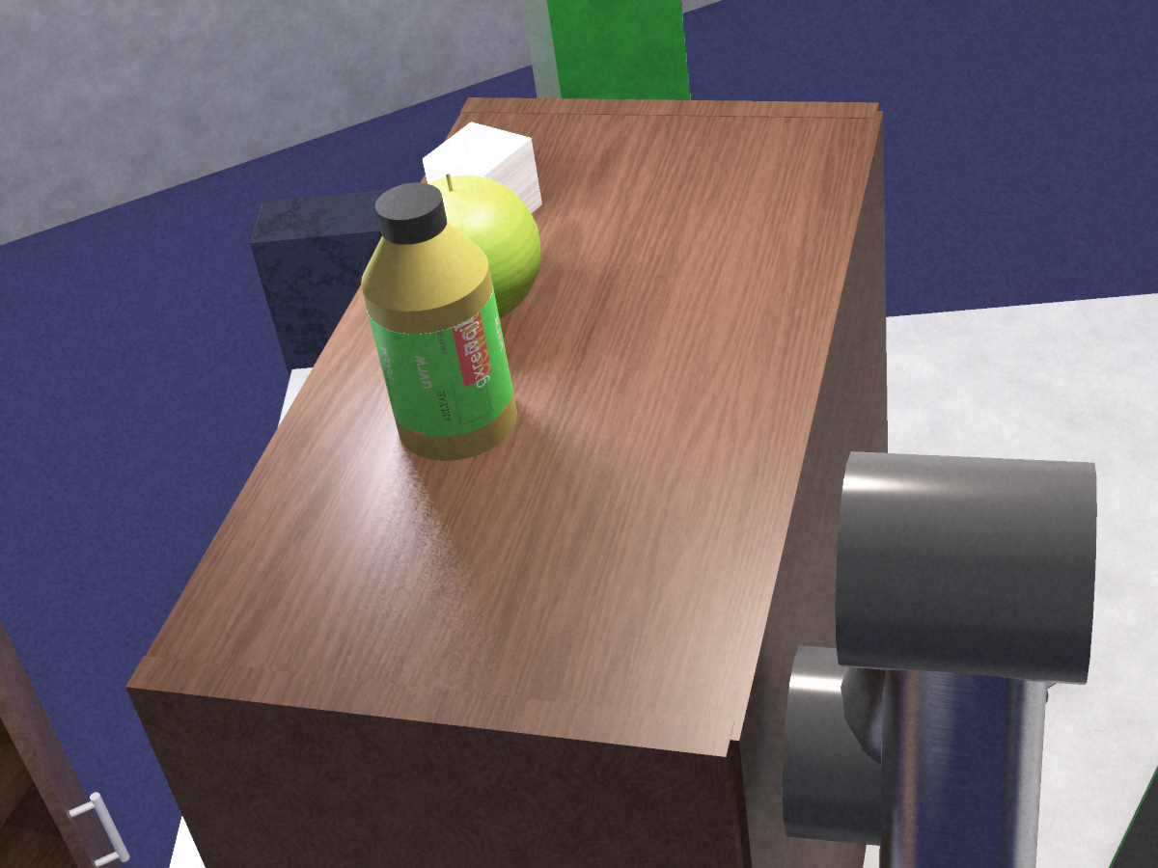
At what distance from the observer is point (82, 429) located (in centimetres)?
320.2

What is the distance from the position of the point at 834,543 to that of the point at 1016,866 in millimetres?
286

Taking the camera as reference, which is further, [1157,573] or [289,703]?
[1157,573]

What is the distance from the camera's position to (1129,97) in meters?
3.636

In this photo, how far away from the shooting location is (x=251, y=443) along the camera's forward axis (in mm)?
3106

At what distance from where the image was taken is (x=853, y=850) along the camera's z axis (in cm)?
112.5

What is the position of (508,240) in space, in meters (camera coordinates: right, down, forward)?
(-0.035, -0.096, 0.851)

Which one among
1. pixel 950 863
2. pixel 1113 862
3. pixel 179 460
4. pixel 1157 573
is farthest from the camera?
pixel 179 460

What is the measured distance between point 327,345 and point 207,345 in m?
2.538

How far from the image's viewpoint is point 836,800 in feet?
2.205

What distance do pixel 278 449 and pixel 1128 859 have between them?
68.0cm

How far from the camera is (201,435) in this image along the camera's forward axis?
3.143 m

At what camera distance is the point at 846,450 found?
0.943 m

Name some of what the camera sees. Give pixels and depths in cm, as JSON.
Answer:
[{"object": "bottle", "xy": [437, 330], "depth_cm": 76.4}]

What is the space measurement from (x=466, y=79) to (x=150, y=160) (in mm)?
762

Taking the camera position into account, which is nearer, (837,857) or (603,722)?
(603,722)

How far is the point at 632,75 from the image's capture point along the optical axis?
10.767 ft

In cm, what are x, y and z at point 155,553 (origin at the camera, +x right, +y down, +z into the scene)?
(-71.9, 20.2, 290.8)
